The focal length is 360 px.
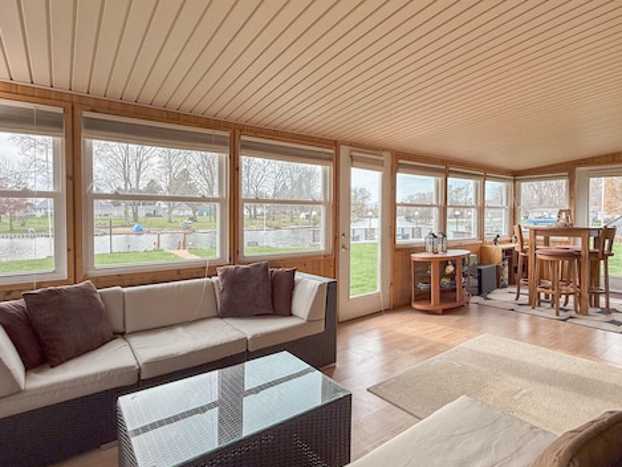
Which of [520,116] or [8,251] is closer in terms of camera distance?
[8,251]

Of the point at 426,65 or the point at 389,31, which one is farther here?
the point at 426,65

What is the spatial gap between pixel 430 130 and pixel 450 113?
539 millimetres

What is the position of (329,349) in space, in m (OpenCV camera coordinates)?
(0.15, 0.96, 3.08)

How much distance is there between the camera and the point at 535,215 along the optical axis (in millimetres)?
6965

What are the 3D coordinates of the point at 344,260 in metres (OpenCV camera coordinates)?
(0.40, 0.32, 4.44)

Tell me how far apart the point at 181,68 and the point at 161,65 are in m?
0.12

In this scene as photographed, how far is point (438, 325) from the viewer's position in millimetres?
4243

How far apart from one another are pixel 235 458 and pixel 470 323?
11.9 ft

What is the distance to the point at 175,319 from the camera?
2.81 metres

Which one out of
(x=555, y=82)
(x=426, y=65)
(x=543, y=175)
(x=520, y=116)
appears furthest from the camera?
(x=543, y=175)

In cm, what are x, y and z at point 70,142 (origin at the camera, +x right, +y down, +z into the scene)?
(-181, -69, 271)

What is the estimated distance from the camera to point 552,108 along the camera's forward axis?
11.9ft

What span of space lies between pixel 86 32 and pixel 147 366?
6.17 ft

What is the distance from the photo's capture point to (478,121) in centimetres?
392

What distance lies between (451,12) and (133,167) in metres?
2.58

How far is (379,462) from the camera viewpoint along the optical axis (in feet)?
4.10

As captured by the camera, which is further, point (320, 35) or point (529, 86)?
point (529, 86)

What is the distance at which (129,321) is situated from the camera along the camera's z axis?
8.61 feet

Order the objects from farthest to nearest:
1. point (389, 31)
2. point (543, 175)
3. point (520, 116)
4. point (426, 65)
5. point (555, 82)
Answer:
point (543, 175)
point (520, 116)
point (555, 82)
point (426, 65)
point (389, 31)

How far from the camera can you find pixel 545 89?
3.09 metres

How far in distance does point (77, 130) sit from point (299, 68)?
1.75m

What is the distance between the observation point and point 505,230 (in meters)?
7.14
